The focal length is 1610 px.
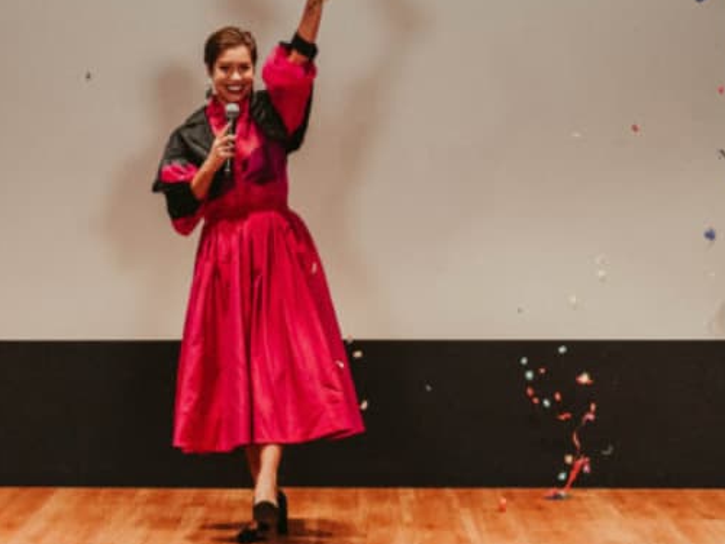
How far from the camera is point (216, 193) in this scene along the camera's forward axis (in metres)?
4.34

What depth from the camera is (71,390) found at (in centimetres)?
510

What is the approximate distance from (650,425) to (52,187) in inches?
79.6

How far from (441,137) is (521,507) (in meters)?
1.16

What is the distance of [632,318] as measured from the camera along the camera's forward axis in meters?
5.09

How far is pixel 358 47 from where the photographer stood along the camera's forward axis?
16.5 ft

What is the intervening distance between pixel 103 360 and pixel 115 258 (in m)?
0.33

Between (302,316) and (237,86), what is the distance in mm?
633

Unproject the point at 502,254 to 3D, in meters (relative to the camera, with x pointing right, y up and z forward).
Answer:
(0.44, 0.06, 5.07)

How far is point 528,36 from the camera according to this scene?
16.6 ft

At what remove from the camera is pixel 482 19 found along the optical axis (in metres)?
5.04

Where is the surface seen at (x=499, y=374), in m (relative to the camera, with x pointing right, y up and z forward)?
(0.43, -0.32, 5.09)

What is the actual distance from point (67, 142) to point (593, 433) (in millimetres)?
1891

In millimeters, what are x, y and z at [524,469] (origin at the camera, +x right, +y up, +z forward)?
(504, -615, 5099)

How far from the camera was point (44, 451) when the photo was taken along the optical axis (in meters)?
5.12

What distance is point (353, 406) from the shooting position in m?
4.28

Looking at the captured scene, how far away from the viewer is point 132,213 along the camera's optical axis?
5064 millimetres

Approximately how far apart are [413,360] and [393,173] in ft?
1.94
